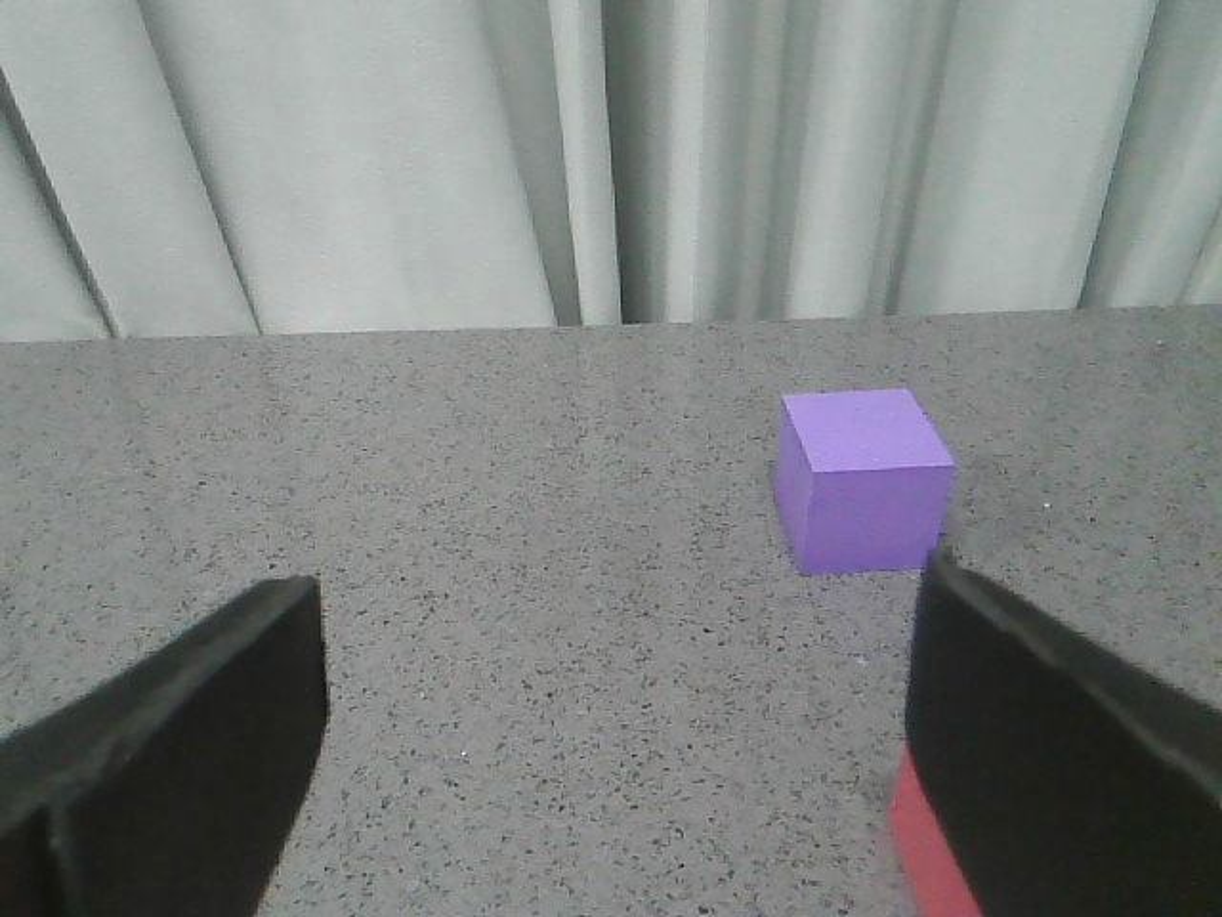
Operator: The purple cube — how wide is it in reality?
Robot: approximately 8.5 cm
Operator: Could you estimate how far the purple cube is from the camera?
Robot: approximately 39.4 cm
